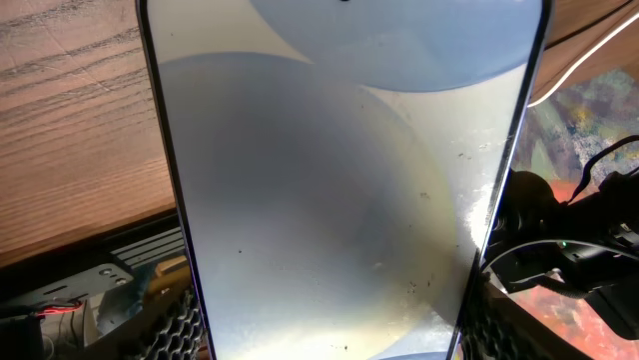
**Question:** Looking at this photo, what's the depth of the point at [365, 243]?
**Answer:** That's 82 mm.

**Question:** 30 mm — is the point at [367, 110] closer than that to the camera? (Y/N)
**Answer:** N.

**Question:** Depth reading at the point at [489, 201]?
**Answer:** Maybe 78 mm.

